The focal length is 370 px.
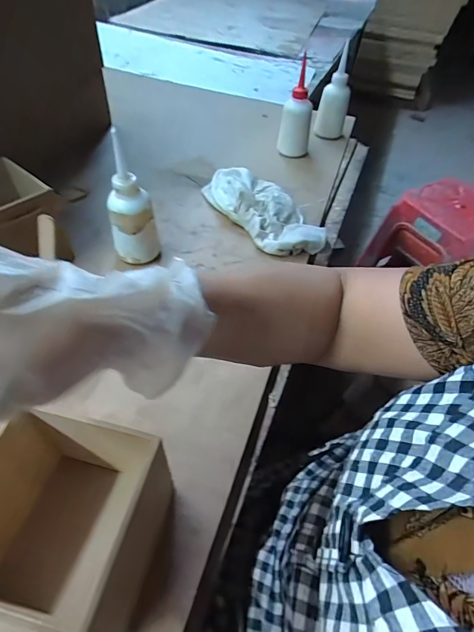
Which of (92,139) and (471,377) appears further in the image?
(92,139)

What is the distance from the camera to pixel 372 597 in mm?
167

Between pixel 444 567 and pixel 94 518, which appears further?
pixel 94 518

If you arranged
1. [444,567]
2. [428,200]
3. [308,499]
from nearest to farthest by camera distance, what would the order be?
[444,567] → [308,499] → [428,200]

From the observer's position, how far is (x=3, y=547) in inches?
10.84

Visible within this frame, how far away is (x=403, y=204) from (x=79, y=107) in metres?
0.868

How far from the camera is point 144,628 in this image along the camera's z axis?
27.2 cm

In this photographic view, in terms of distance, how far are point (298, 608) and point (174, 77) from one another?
1.544 m

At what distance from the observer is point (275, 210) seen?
0.559 meters

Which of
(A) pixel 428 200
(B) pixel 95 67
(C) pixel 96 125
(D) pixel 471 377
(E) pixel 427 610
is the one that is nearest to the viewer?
(E) pixel 427 610

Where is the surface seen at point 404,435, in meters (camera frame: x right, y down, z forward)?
(0.099, 0.071, 0.219)

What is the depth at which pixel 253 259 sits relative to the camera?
545 mm

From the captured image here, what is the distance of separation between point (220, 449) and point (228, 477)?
0.085 feet

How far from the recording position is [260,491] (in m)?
0.416

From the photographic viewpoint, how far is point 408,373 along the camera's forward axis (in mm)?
292

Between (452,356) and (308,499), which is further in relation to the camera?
(308,499)

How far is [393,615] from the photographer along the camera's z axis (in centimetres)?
15.3

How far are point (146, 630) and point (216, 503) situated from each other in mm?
99

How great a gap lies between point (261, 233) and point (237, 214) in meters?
0.057

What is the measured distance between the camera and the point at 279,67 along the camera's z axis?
1370mm

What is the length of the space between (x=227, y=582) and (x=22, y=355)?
343mm

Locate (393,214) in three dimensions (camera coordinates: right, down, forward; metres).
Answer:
(0.464, -0.301, 1.096)

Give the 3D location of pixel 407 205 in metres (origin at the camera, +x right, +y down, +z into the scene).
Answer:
(0.491, -0.318, 1.068)
